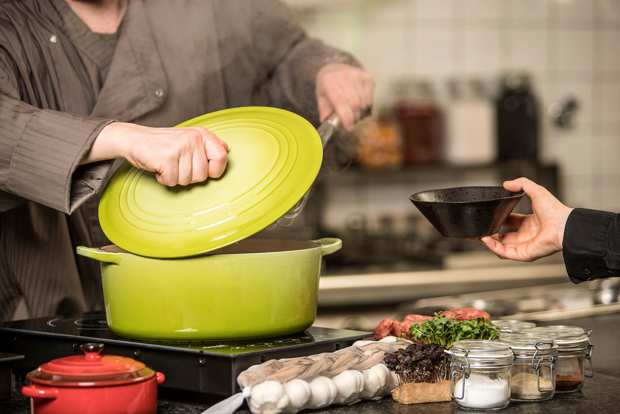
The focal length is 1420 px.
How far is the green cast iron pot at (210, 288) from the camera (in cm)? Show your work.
Endpoints: (76, 251), (341, 241)
True size: about 31.9 cm
Apparent size = sqrt((341 - 76)^2 + (251 - 241)^2) = 265 px
Distance from the camera = focal length * true size / apparent size = 1420 * 31.9 / 265 = 170.9 cm
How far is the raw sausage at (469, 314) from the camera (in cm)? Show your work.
Endpoints: (442, 314), (487, 313)
True size: about 5.8 cm
Apparent size = sqrt((487 - 442)^2 + (314 - 313)^2) = 45 px
Distance from the camera = focal length * true size / apparent size = 1420 * 5.8 / 45 = 183.0 cm
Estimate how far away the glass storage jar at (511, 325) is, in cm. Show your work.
Endpoints: (492, 323), (535, 324)
True size: about 5.7 cm
Apparent size = sqrt((535 - 492)^2 + (324 - 323)^2) = 43 px
Distance from the camera = focal length * true size / apparent size = 1420 * 5.7 / 43 = 188.2 cm
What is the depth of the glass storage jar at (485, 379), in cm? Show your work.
Endpoints: (481, 339), (481, 409)
True size: about 8.0 cm
Apparent size = 409 - 339 = 70 px
Distance from the camera = focal length * true size / apparent size = 1420 * 8.0 / 70 = 162.3 cm
